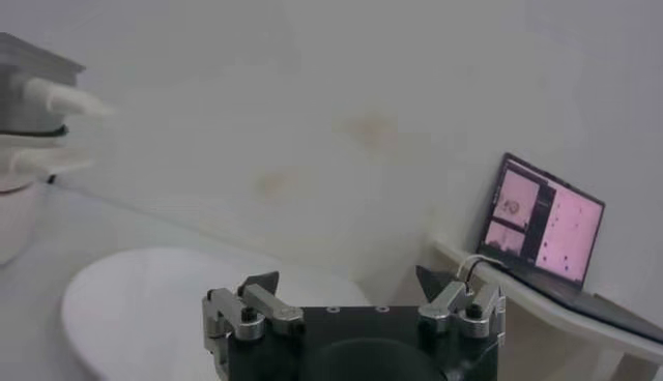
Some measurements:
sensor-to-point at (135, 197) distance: 63.8 cm.
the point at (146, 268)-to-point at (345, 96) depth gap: 28.9 cm.
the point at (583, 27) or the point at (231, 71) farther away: The point at (583, 27).
